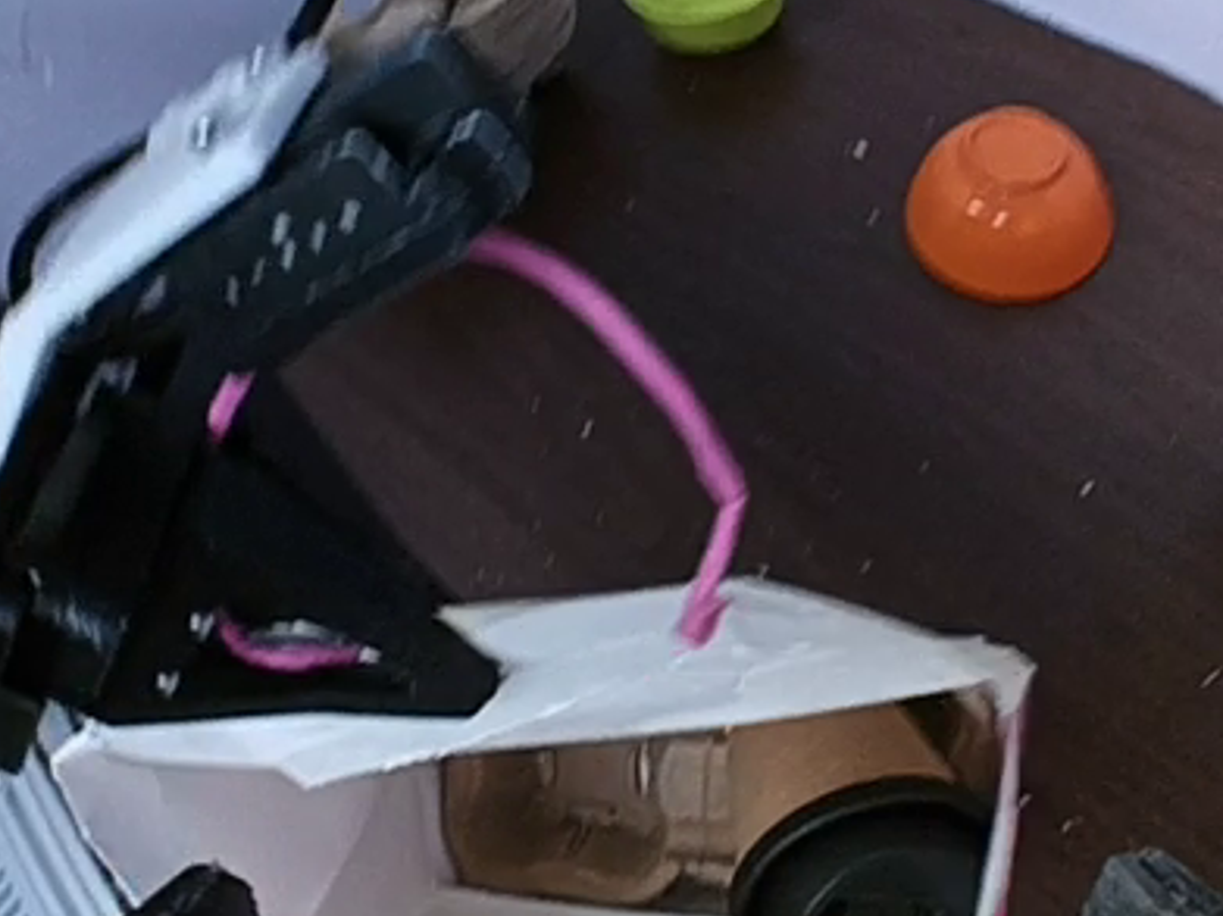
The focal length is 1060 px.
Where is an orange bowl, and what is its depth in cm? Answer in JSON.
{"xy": [1008, 195], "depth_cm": 51.9}
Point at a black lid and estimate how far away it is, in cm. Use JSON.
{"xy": [855, 892], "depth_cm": 28.3}
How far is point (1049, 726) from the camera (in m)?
0.417
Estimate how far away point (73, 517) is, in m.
0.138
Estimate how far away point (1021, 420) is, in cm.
50.2
